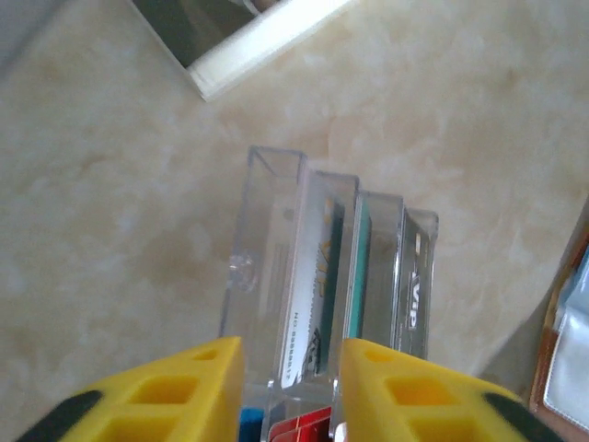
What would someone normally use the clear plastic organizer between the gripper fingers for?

Holding cards

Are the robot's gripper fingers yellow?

Yes, they are.

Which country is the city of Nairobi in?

Kenya

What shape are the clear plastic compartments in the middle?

Rectangular

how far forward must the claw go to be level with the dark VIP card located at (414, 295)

8.0 cm

